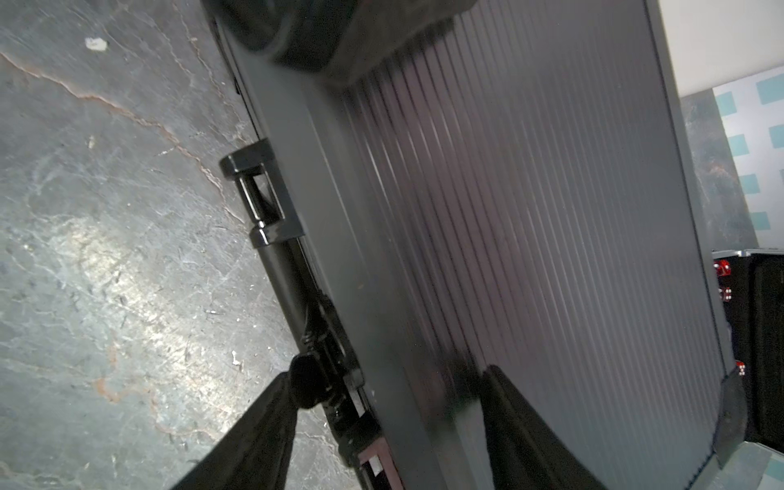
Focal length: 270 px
Q: Is the closest approach of the TCP's axis to the handle at pixel (x=271, y=238) within 3 centimeters?
A: No
Q: Is the closest approach of the TCP's axis to the latch at pixel (x=330, y=368) within 4.3 centimeters?
A: Yes
Q: Robot self-check: advance 1 centimeter in gripper direction; still short of the handle at pixel (x=271, y=238)?
A: Yes
